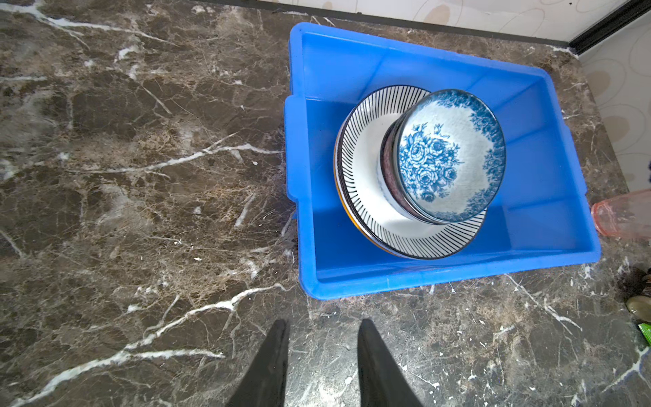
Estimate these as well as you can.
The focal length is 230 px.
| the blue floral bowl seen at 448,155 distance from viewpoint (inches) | 10 |
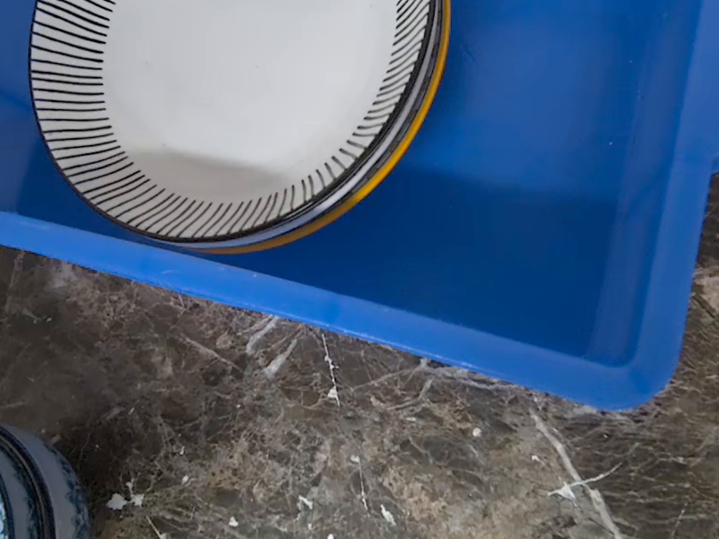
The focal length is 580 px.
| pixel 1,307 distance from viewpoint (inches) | 14 |
